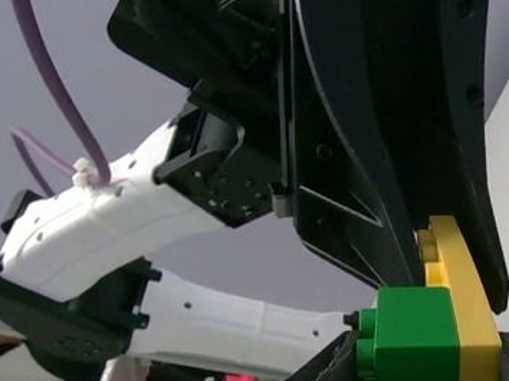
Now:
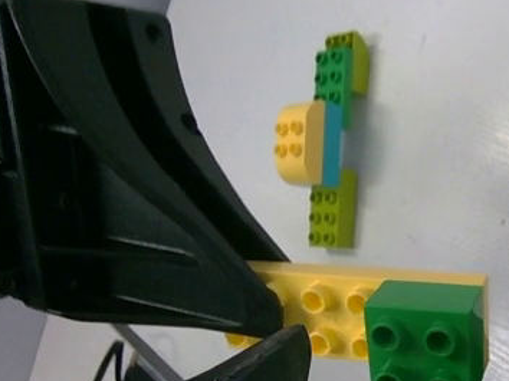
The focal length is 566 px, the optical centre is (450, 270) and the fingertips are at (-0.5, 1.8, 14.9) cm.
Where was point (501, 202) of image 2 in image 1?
out of view
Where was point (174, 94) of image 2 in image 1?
[468, 65]
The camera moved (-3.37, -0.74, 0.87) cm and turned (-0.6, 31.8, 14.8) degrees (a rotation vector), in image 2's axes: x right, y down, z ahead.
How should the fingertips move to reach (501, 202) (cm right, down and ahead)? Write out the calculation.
Same point in image 1: out of view, so can't triangulate
Estimated depth ~ 39.7 cm
Right of the camera = (x - centre x) * depth / focal length = (501 - 450) * 39.7 / 566 = 3.6 cm
Down from the camera = (y - centre y) * depth / focal length = (202 - 270) * 39.7 / 566 = -4.8 cm
From the fingertips = (right, down, depth) - fingertips = (3.6, -4.8, 39.7) - (-0.5, 1.8, 14.9) = (4.1, -6.6, 24.8) cm
If I closed now, would that point be between the fingertips? no
